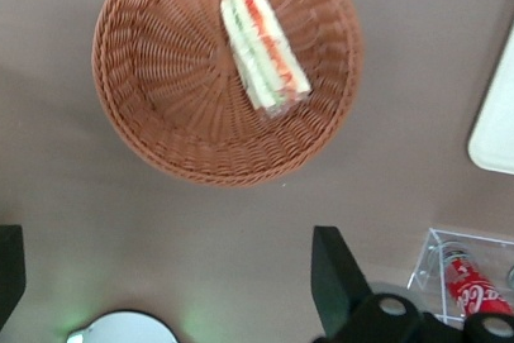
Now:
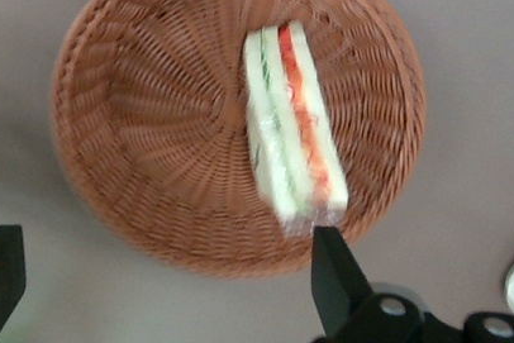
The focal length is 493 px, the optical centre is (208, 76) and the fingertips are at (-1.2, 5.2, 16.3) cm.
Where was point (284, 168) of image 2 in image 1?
[261, 77]
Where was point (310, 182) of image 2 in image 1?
[281, 82]
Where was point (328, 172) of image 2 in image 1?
[292, 72]
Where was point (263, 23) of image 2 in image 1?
out of view
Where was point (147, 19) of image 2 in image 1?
[149, 6]
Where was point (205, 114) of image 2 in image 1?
[205, 66]
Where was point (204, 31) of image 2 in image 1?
[190, 4]
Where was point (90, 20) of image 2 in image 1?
[109, 12]
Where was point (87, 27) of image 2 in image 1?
[108, 17]
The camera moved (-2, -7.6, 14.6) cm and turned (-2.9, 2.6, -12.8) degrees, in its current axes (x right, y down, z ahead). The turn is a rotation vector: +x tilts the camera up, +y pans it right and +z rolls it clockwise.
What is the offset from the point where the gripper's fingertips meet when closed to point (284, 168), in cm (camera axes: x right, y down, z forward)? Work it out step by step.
In image 1: (261, 77)
Lens distortion: small
Without the rotation = (261, 77) rotated by (2.9, -2.6, 12.8) degrees = (240, 61)
Disparity in y = 61 - 168 = -107 px
Pixels from centre = 61 - 76 = -15 px
Depth = (focal length * move down - pixels from centre * move ahead) / disparity = (493 * (-7.6) - (-15) * 14.6) / (-107) = (-3746.8 - (-219)) / (-107) = -3527.8 / (-107) = 33.0 cm
Right of the camera = (x - centre x) * depth / focal length = (284 - 208) * 33.0 / 493 = 5.1 cm
Down from the camera = (y - centre y) * depth / focal length = (168 - 76) * 33.0 / 493 = 6.2 cm
Offset = (right, down, depth) - fingertips = (5.1, 6.2, 33.0) - (-1.2, 5.2, 16.3) = (6.3, 1.0, 16.7) cm
Between the fingers? no
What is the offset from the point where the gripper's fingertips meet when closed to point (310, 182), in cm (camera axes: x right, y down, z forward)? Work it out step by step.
In image 1: (281, 82)
Lens distortion: small
Without the rotation = (281, 82) rotated by (2.9, -2.6, 12.8) degrees = (258, 71)
Disparity in y = 71 - 182 = -111 px
Pixels from centre = 71 - 76 = -5 px
Depth = (focal length * move down - pixels from centre * move ahead) / disparity = (493 * (-7.6) - (-5) * 14.6) / (-111) = (-3746.8 - (-73)) / (-111) = -3673.8 / (-111) = 33.1 cm
Right of the camera = (x - centre x) * depth / focal length = (310 - 208) * 33.1 / 493 = 6.8 cm
Down from the camera = (y - centre y) * depth / focal length = (182 - 76) * 33.1 / 493 = 7.1 cm
Offset = (right, down, depth) - fingertips = (6.8, 7.1, 33.1) - (-1.2, 5.2, 16.3) = (8.0, 1.9, 16.8) cm
Between the fingers? no
